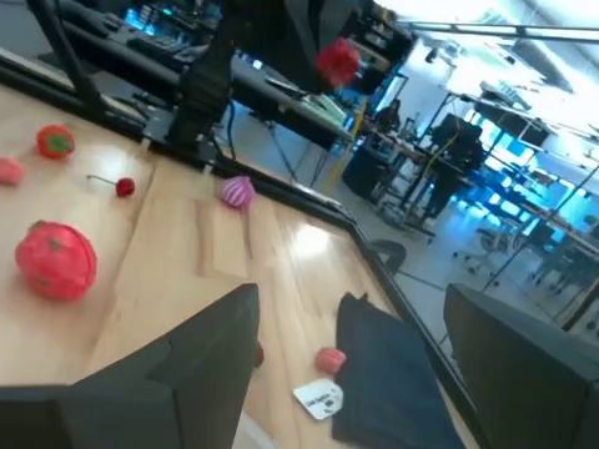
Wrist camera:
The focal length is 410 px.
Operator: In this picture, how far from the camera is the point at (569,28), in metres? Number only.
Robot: 4.16
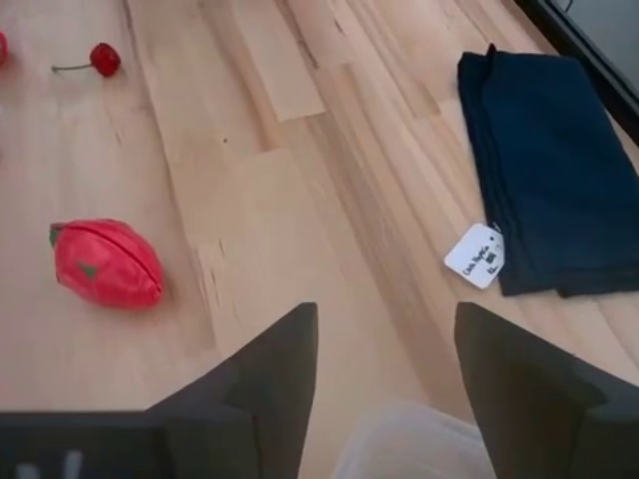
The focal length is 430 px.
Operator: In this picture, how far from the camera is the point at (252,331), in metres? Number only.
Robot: 0.28
